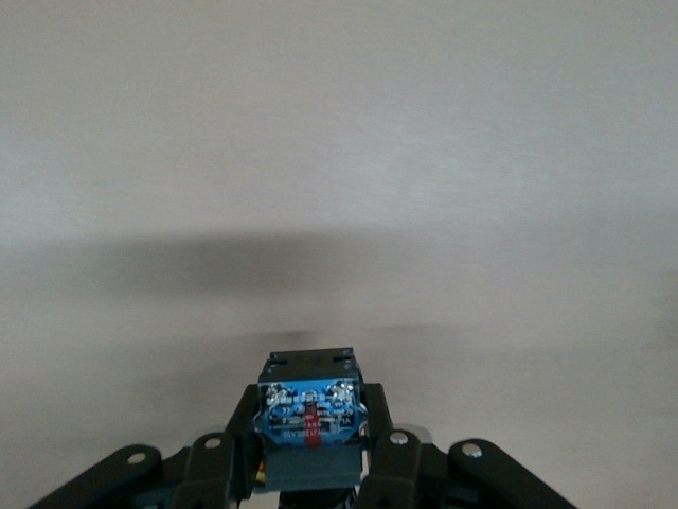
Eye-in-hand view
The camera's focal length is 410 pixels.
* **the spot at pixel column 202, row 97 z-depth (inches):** 8
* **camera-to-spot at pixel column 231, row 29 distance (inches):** 8
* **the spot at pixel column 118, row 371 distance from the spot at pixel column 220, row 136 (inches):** 5
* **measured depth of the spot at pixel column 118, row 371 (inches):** 8
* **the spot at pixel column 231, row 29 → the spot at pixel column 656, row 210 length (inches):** 9
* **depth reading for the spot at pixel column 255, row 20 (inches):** 8
